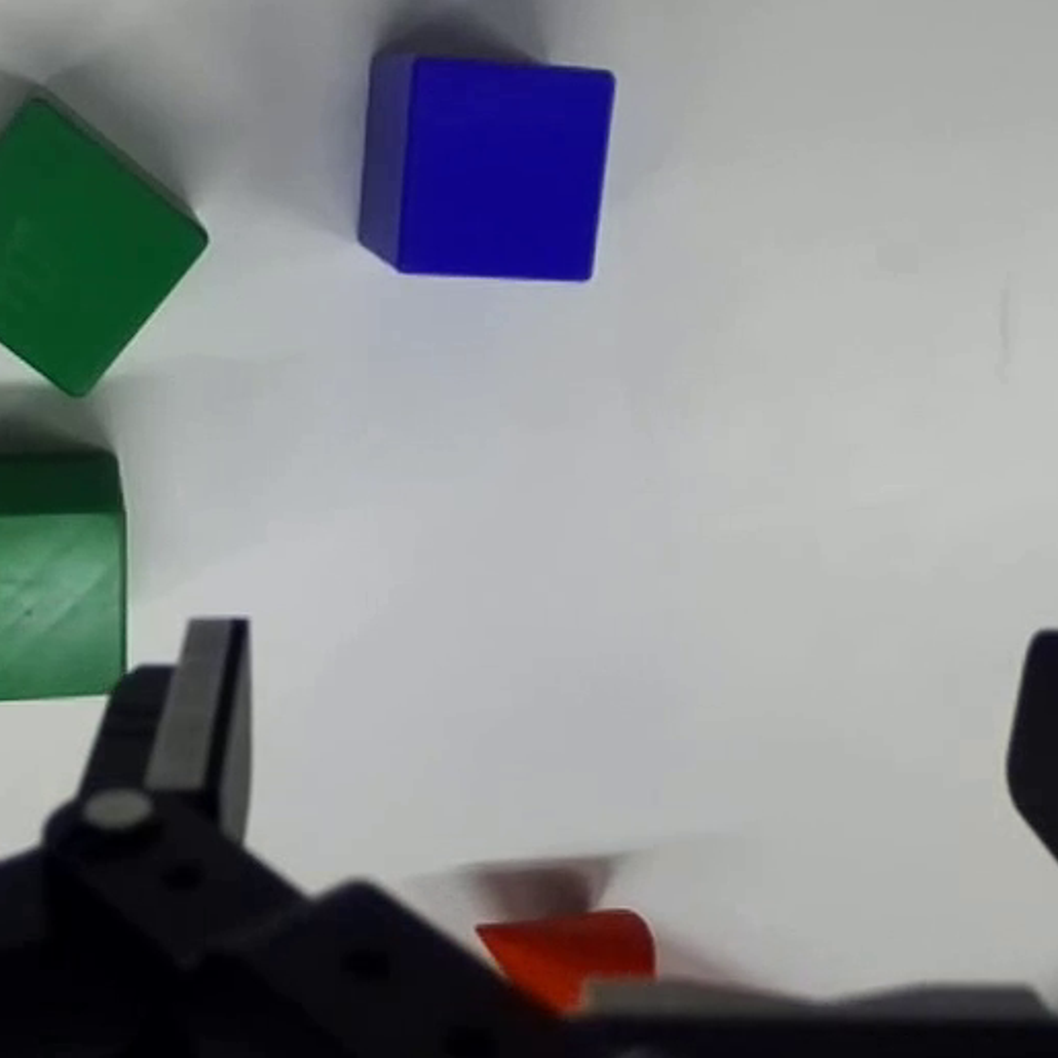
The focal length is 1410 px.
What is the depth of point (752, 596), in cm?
43.7
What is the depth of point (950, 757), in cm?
47.1
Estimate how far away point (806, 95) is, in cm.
39.1
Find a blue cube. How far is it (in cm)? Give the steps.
Location: (500, 167)
Edge pixels: (476, 276), (494, 61)
Apparent span = sqrt((494 - 476)^2 + (276 - 61)^2) = 216 px
True span: about 4.9 cm
Distance = focal length * true span / apparent span = 1410 * 4.9 / 216 = 32.0 cm
